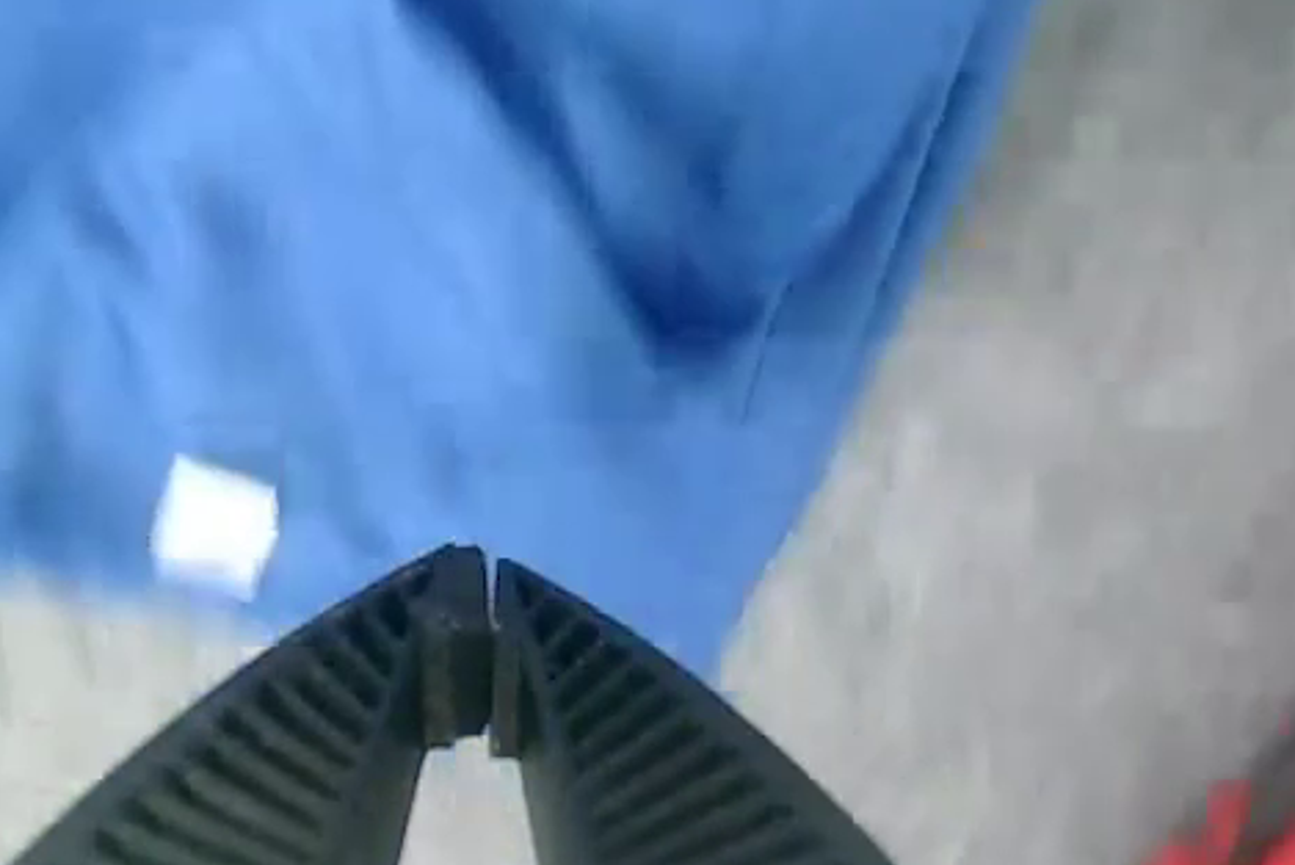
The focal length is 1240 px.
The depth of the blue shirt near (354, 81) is 16 centimetres.
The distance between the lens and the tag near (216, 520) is 18 centimetres.
